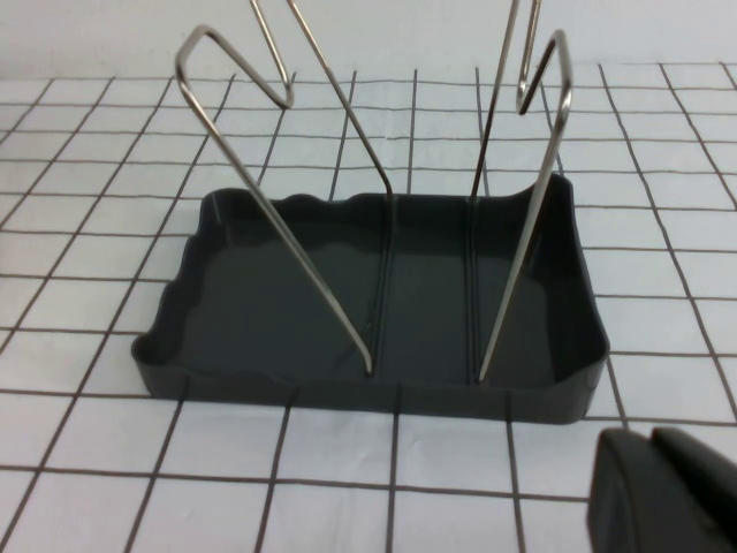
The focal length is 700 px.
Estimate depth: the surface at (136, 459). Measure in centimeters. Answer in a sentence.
The camera is 30.2 centimeters from the surface at (136, 459).
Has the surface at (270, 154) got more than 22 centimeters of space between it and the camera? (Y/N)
Y
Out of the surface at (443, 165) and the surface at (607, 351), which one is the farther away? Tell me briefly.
The surface at (443, 165), I'd say.
